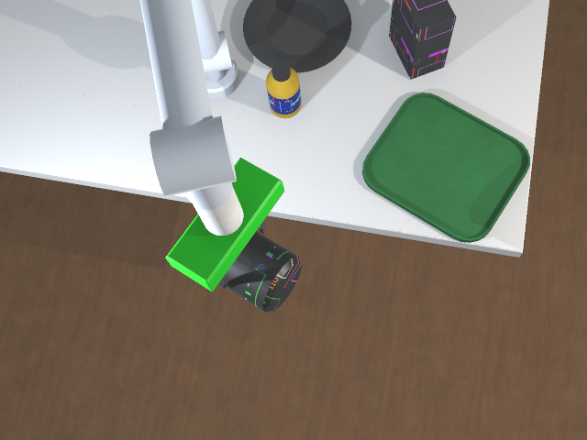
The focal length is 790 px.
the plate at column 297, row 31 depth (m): 1.4
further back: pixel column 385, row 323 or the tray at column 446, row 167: pixel column 385, row 323
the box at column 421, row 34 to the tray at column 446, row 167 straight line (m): 0.2
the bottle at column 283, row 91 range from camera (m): 1.3
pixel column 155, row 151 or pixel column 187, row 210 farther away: pixel column 187, row 210
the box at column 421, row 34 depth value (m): 1.3
